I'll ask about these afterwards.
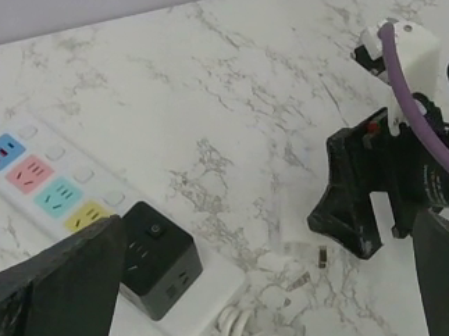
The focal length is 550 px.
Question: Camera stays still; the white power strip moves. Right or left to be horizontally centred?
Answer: Right

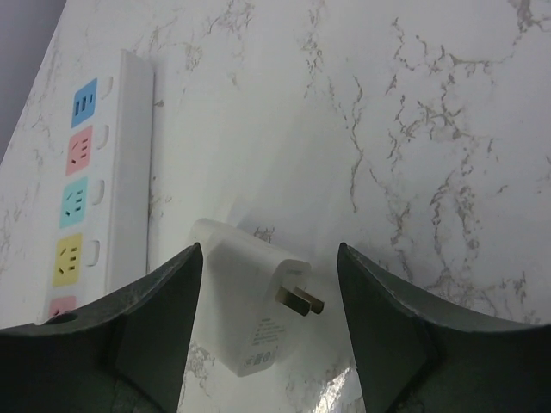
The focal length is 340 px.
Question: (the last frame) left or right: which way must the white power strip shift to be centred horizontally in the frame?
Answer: Right

